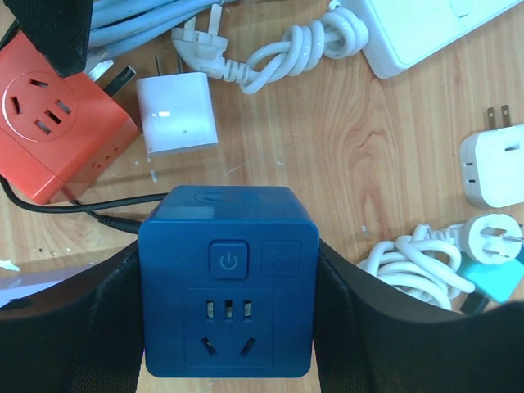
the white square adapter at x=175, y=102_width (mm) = 40
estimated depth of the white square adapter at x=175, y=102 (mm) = 199
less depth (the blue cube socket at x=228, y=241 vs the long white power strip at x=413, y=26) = blue cube socket
